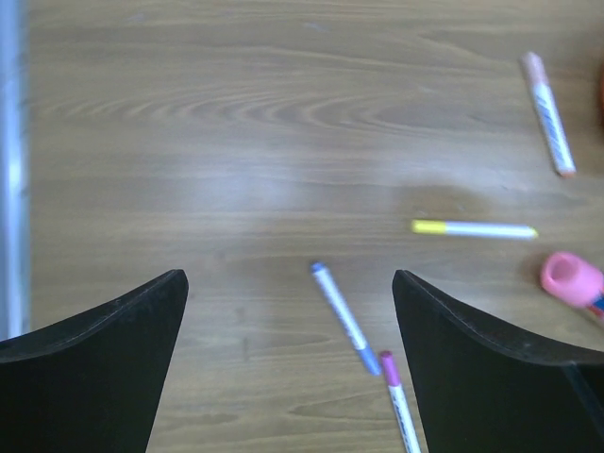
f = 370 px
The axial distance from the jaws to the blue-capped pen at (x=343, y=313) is 8 centimeters.
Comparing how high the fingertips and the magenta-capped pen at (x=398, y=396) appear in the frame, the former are higher.
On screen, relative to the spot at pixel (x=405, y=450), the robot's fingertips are higher.
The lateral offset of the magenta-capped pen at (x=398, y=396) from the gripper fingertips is 10 centimeters to the right.
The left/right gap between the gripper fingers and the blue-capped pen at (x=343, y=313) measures 4 centimeters to the right.
